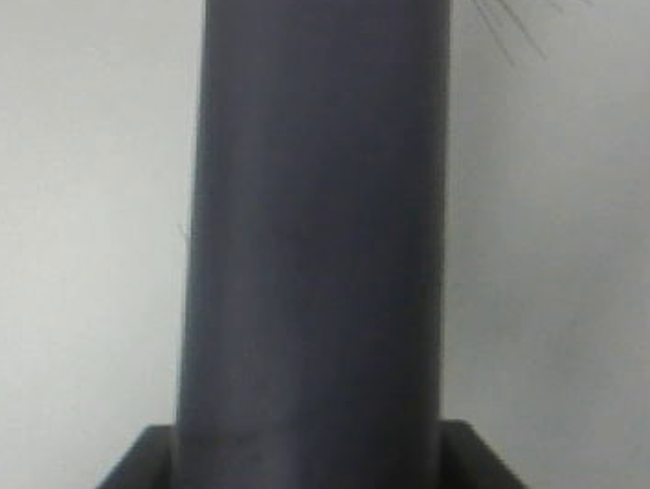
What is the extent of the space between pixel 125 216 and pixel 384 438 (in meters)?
0.269

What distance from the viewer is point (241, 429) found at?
9.2cm

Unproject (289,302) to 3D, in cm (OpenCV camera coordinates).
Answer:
(-0.4, 0.6, 9.4)

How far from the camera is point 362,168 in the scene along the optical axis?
96 millimetres

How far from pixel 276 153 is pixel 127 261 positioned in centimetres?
26.1

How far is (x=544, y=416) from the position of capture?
0.357 m

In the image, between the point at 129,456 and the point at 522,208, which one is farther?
the point at 522,208

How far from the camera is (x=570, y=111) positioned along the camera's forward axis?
1.174 ft

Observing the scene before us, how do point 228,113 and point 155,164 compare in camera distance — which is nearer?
point 228,113

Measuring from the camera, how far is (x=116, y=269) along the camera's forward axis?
1.139 ft

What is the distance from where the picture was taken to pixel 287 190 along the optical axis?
0.095 meters

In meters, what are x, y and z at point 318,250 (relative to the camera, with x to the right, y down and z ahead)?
(-0.001, 0.001, 0.094)

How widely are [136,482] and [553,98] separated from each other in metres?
0.293

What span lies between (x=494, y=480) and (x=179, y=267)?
0.854 feet

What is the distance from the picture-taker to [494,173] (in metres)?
0.356

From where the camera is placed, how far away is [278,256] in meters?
0.095

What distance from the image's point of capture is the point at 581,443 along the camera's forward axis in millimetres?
358

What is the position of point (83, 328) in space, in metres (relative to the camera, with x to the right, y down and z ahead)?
(-0.092, 0.032, 0.347)

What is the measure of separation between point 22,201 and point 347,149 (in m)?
0.275

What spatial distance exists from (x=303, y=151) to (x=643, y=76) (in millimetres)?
297

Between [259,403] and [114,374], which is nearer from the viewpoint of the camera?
[259,403]
